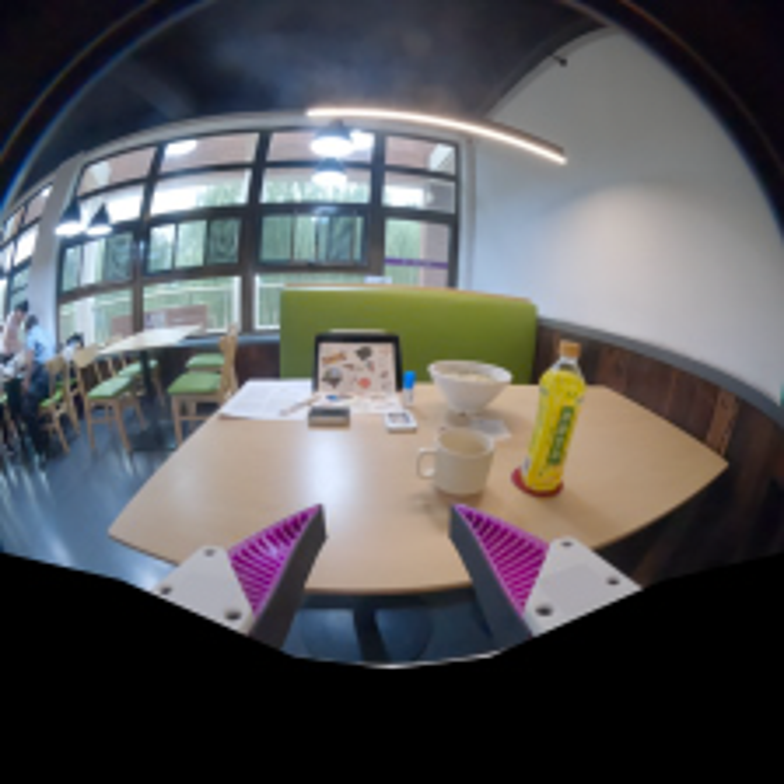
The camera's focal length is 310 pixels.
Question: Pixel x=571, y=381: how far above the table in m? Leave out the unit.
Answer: 0.180

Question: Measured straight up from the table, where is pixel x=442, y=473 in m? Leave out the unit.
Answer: 0.038

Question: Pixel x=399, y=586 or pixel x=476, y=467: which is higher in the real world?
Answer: pixel x=476, y=467

